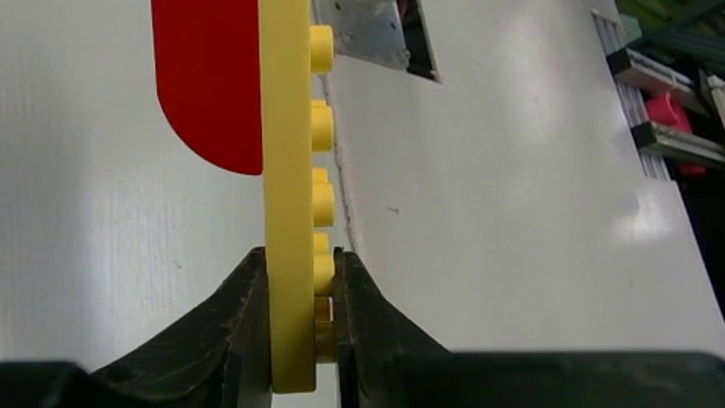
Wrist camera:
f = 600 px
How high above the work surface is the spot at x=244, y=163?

About 0.188 metres

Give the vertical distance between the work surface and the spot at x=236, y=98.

About 0.194 metres

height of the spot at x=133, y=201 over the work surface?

About 0.000 metres

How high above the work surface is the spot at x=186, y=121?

About 0.186 metres

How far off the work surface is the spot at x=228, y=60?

About 0.197 metres

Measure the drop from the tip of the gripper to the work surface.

About 0.164 metres

